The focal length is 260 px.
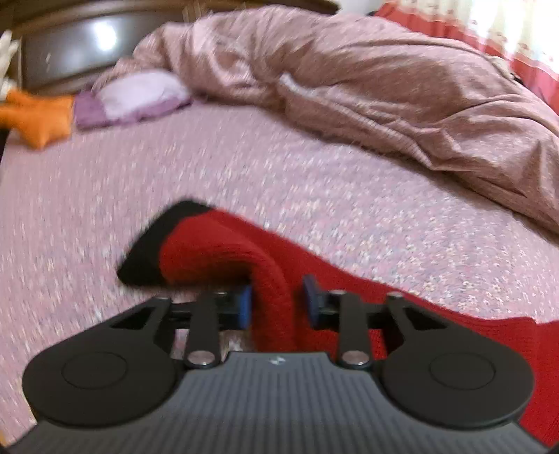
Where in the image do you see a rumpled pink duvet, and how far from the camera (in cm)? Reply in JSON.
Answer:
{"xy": [384, 87], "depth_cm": 36.1}

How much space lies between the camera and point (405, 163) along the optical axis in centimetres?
38.7

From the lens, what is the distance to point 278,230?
9.47 inches

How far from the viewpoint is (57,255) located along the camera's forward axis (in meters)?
0.169

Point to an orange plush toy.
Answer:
(35, 122)

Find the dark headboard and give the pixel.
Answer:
(70,52)

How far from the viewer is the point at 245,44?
0.490m

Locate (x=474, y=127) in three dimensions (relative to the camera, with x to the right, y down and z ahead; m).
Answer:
(0.308, -0.142, 0.306)

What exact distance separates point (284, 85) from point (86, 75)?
694 millimetres

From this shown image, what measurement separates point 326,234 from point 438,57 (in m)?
0.351

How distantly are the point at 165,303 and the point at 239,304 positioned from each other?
2.9 centimetres

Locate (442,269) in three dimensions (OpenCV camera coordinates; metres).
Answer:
(0.162, 0.052, 0.217)

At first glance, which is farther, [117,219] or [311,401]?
[117,219]

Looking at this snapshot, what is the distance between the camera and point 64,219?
8.05 inches

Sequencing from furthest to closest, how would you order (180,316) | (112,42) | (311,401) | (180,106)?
1. (112,42)
2. (180,106)
3. (180,316)
4. (311,401)

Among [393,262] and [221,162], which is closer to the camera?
[393,262]

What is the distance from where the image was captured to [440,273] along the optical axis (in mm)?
213

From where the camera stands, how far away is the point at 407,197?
0.311m

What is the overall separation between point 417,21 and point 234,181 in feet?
7.719

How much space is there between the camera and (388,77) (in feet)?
1.138

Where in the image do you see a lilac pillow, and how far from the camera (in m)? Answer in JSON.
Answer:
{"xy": [140, 94], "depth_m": 0.496}
